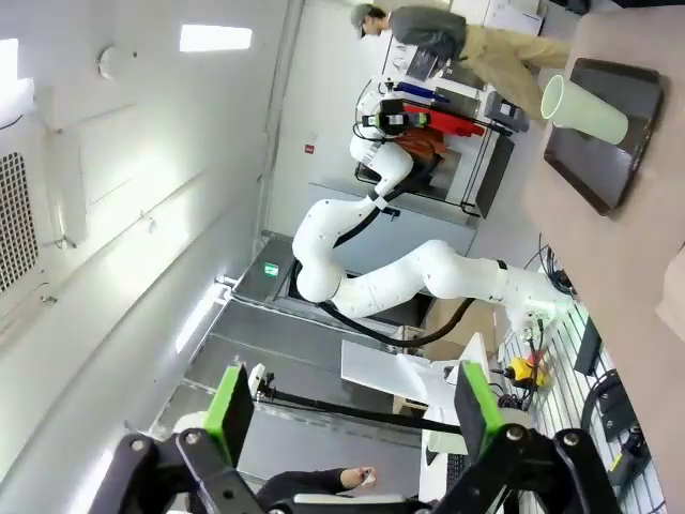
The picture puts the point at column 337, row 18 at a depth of 3.84 m.
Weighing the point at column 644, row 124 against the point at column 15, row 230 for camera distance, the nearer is the point at column 644, row 124.
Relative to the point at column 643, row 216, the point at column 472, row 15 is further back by 2.91 m.
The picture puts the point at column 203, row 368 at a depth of 3.50 m.
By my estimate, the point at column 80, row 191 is 1.54 m from the camera.
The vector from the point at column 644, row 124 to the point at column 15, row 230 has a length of 1.98 m.
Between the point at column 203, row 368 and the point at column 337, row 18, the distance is 4.05 m.
